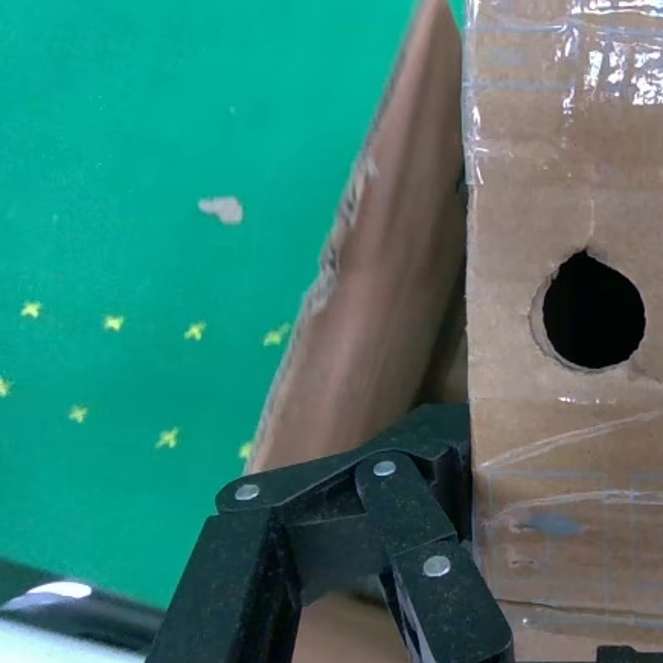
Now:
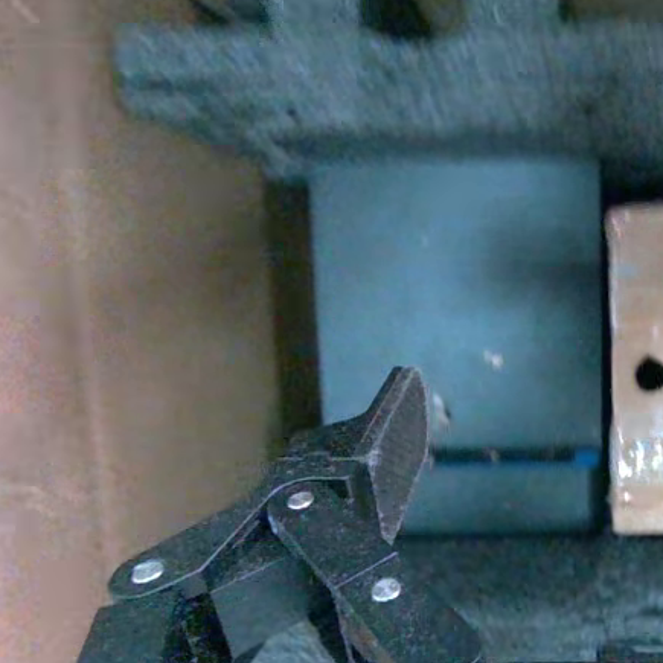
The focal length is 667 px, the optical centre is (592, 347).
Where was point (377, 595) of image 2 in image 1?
on the gripper
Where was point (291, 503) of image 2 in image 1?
on the gripper
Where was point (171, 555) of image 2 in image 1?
on the gripper
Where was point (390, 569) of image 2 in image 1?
on the gripper
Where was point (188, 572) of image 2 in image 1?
on the gripper
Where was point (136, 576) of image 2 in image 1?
on the gripper
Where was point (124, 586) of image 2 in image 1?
on the gripper
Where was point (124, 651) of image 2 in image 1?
on the gripper
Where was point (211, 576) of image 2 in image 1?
on the gripper
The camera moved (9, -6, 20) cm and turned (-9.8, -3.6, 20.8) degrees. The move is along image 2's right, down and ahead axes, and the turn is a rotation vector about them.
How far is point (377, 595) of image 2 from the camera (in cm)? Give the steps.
Same point in image 1: it moves with the camera, so can't triangulate
Depth ~ 8.0 cm
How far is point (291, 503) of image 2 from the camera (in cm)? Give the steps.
Same point in image 1: it moves with the camera, so can't triangulate
Depth ~ 9.9 cm
